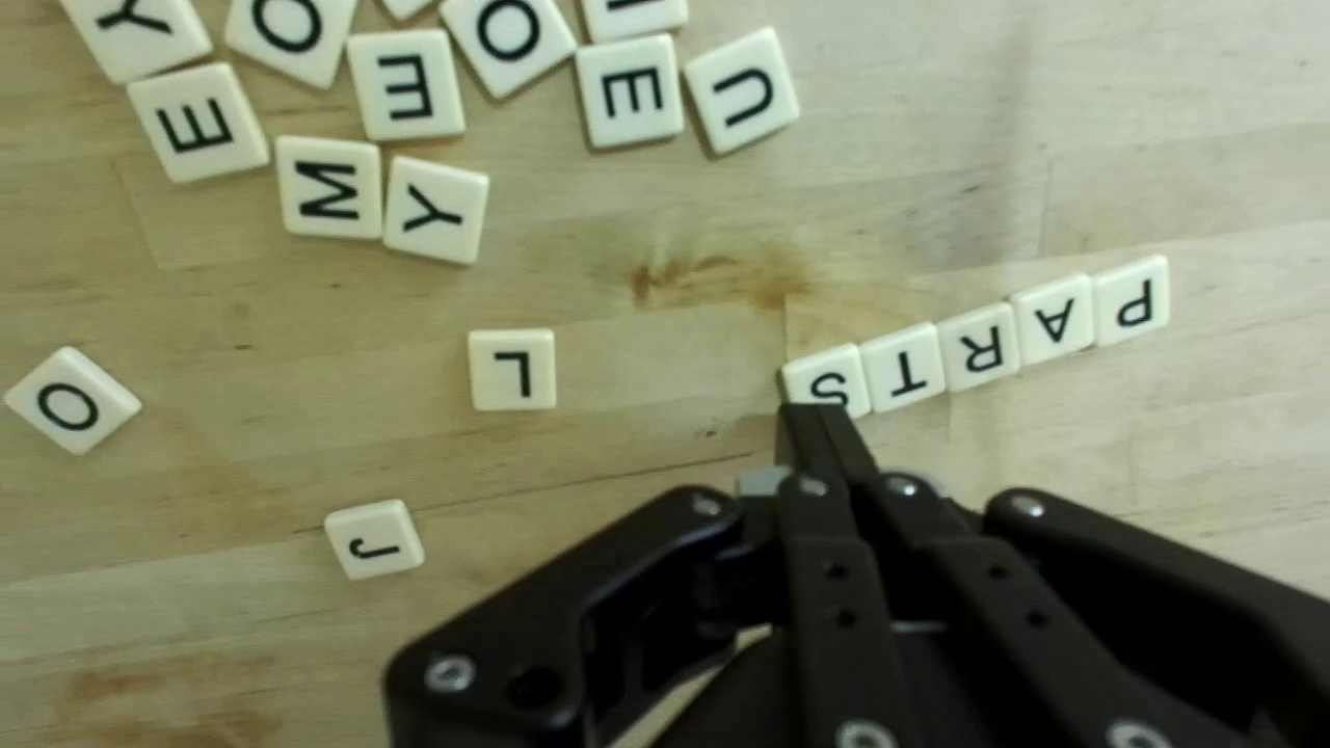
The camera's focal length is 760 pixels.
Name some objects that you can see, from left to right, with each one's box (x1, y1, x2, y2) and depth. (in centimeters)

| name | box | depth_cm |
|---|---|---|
| white letter tile | [4, 347, 141, 455] | 16.1 |
| white letter tile | [127, 63, 270, 184] | 14.2 |
| white letter tile | [276, 136, 382, 239] | 14.9 |
| white letter tile | [324, 500, 424, 580] | 18.5 |
| white letter tile | [347, 29, 466, 141] | 14.3 |
| white letter tile | [383, 157, 489, 265] | 15.3 |
| white letter tile | [442, 0, 577, 99] | 14.2 |
| white letter tile | [469, 329, 557, 411] | 17.0 |
| white letter tile | [576, 34, 684, 149] | 14.8 |
| white letter tile | [685, 28, 800, 155] | 15.0 |
| white letter tile | [860, 323, 947, 412] | 18.2 |
| white letter tile | [936, 302, 1020, 392] | 18.2 |
| white letter tile | [1010, 274, 1094, 368] | 18.2 |
| white letter tile | [1093, 256, 1171, 347] | 18.2 |

